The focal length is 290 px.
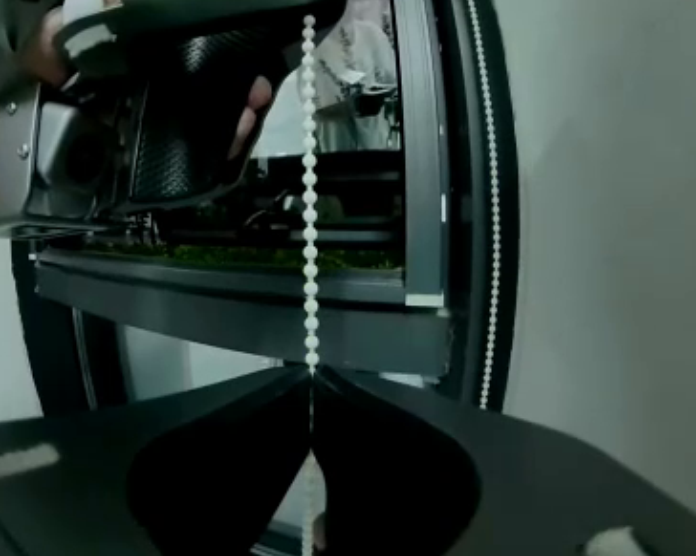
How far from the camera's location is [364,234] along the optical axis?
602 millimetres

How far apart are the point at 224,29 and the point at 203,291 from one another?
0.27 meters

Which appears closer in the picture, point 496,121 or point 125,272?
point 496,121

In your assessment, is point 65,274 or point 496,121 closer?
point 496,121

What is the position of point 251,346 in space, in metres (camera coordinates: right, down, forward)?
(-0.102, 0.076, 0.300)

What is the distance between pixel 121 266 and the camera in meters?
0.31

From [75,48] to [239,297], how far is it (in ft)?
0.83

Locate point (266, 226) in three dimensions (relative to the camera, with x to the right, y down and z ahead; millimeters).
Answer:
(-184, -115, 629)

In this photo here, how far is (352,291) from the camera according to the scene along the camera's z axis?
0.26 metres

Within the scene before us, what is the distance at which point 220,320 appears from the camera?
0.30m

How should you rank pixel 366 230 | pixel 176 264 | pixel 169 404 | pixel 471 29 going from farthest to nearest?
pixel 366 230
pixel 176 264
pixel 471 29
pixel 169 404

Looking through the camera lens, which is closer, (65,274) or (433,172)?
(433,172)

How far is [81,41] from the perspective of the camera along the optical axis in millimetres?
67

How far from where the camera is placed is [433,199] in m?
0.24

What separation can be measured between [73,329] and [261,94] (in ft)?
2.36

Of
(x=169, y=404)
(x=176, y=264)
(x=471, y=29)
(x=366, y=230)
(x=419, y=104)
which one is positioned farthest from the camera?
(x=366, y=230)

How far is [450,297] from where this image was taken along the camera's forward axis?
0.832 ft

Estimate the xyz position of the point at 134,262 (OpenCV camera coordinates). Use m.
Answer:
(-0.269, -0.012, 0.312)

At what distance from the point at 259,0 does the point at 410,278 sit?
8.70 inches

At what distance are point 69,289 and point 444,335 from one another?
559 millimetres

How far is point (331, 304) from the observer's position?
0.27 metres

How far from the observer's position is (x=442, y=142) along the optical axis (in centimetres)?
22.8

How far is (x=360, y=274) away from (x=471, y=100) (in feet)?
0.56
